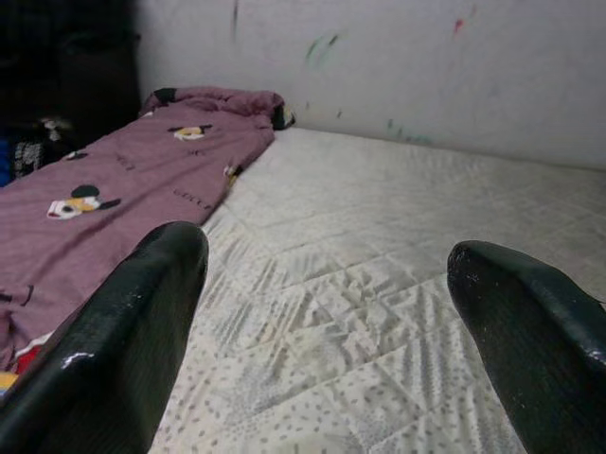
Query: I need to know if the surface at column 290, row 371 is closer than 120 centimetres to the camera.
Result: yes
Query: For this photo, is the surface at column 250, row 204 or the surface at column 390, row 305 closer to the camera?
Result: the surface at column 390, row 305
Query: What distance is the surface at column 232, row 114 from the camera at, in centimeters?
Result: 127.2 centimetres
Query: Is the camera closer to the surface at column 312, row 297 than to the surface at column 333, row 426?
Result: no
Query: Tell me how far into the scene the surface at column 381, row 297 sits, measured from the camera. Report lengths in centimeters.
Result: 63.4 centimetres
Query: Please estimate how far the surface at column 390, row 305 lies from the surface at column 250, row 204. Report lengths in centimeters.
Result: 40.0 centimetres
